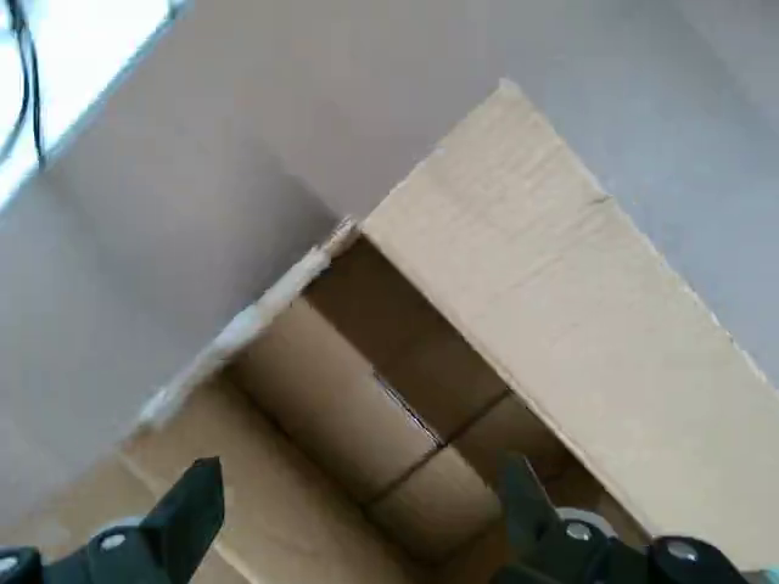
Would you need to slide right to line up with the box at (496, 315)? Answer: Yes
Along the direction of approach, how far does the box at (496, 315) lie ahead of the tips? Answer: 0.14 m
